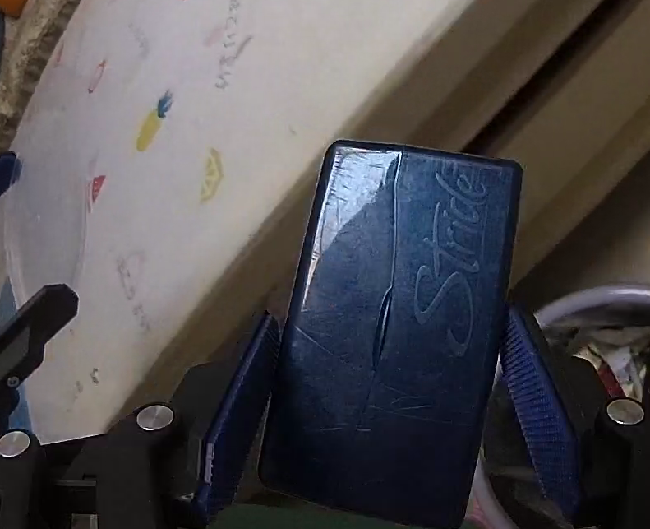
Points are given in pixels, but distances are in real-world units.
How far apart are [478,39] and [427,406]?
20.5cm

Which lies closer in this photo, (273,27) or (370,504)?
(370,504)

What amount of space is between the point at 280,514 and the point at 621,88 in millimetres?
469

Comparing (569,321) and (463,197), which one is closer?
(463,197)

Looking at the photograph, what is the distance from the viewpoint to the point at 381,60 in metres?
0.238

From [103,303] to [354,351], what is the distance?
1.162 feet

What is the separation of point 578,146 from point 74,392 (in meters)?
0.548

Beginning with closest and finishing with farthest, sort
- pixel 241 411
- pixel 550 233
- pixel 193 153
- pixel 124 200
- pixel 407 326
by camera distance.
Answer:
pixel 241 411, pixel 407 326, pixel 193 153, pixel 124 200, pixel 550 233

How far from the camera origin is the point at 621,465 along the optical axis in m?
0.063

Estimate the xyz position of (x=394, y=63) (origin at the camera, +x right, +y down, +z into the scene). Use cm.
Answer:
(3.3, -9.9, 23.4)

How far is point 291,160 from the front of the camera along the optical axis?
27.1 centimetres

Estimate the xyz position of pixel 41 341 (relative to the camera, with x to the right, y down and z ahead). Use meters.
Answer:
(-0.099, 0.030, 0.156)

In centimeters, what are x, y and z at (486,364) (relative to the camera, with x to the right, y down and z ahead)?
(3.5, 2.3, 10.6)

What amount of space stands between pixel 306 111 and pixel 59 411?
0.416 meters

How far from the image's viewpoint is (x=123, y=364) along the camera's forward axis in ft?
1.214

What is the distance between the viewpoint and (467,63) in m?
0.247

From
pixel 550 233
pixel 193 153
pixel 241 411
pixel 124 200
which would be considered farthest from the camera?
pixel 550 233

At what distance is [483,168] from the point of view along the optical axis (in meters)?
0.115

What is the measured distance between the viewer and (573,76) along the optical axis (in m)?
0.339

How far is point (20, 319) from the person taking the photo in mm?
152

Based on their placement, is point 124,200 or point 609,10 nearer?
point 609,10

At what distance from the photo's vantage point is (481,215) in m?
0.113

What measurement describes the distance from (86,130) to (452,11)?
446mm
